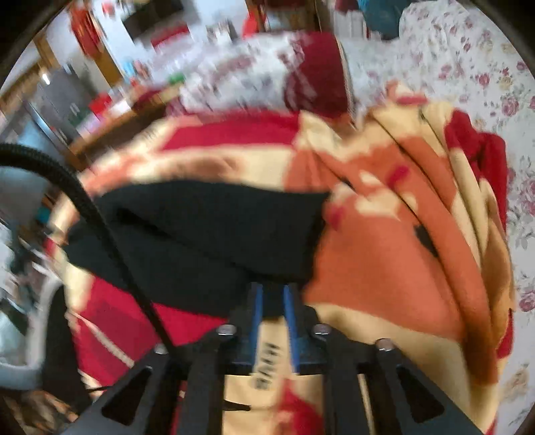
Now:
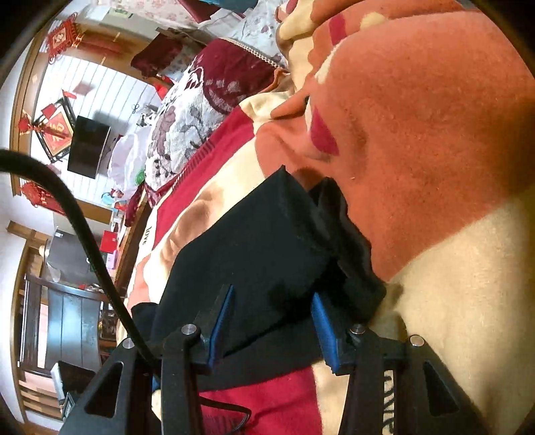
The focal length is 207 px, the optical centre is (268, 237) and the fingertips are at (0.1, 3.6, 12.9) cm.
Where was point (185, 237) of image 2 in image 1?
[192, 173]
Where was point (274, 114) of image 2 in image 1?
[319, 152]
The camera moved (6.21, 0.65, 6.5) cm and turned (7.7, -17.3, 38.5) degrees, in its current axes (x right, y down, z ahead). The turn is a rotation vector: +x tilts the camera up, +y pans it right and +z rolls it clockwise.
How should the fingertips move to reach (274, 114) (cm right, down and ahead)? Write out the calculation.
In image 1: (319, 152)
Lens distortion: significant, but it mostly cancels in the depth
Corrected for the turn = (319, 152) rotated by (-7.7, 17.3, -38.5) degrees = (322, 142)
Shift in x = 322 − 274 = 48 px
Pixels from centre = 322 − 268 = 54 px
Depth = (focal length × move right − pixels from centre × move ahead) / shift = (207 × 6.21 − 54 × 6.5) / 48 = (1285.47 − 351) / 48 = 934.47 / 48 = 19.5 cm
Right of the camera ≈ 0.6 cm
Down from the camera ≈ -13.3 cm
From the fingertips = (right, down, depth) − fingertips = (0.6, -13.3, 19.5) − (0.1, 3.6, 12.9) = (0.5, -16.9, 6.6) cm
Between the fingers? no
